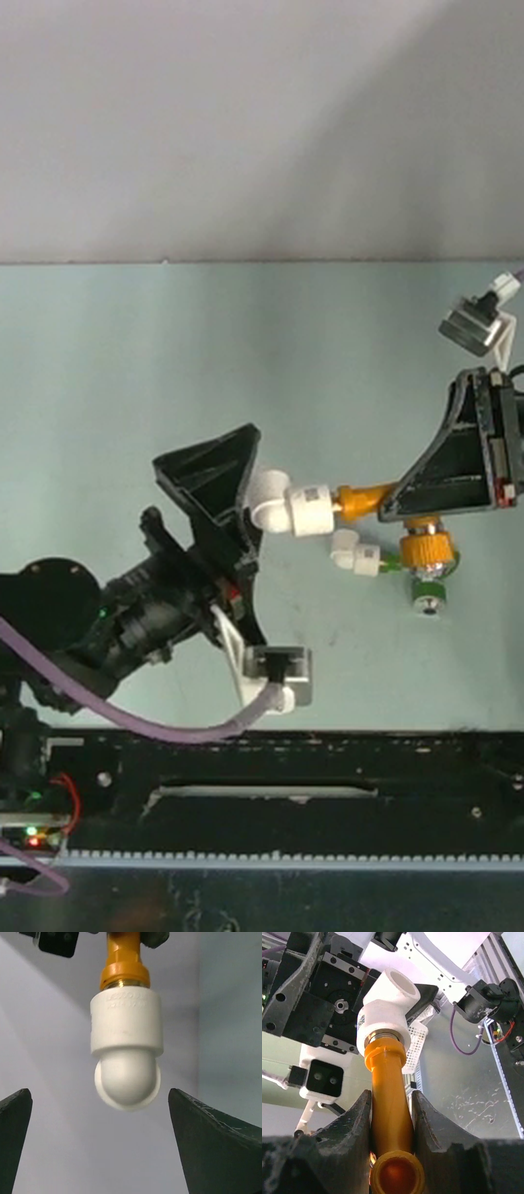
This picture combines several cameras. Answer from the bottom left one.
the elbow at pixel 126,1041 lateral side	Right
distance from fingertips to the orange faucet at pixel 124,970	7.3 cm
